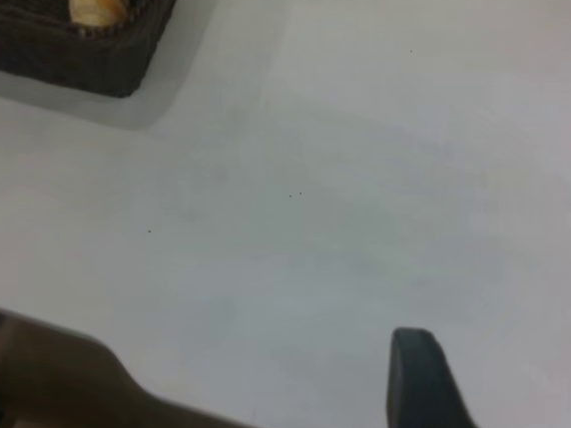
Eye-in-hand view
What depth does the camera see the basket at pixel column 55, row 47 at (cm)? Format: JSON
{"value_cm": 44.4}
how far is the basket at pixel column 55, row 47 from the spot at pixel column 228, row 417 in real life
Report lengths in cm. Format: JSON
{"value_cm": 29.1}
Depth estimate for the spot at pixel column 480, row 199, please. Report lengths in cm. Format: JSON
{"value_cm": 48.7}
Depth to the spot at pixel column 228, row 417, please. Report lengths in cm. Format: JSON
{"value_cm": 40.4}
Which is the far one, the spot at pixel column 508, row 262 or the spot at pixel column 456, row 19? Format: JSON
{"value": "spot at pixel column 456, row 19"}
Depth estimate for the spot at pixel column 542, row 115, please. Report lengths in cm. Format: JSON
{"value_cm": 52.6}
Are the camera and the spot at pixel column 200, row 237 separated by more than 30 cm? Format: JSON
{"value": true}
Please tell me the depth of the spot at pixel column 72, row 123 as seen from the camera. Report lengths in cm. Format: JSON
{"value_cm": 49.3}
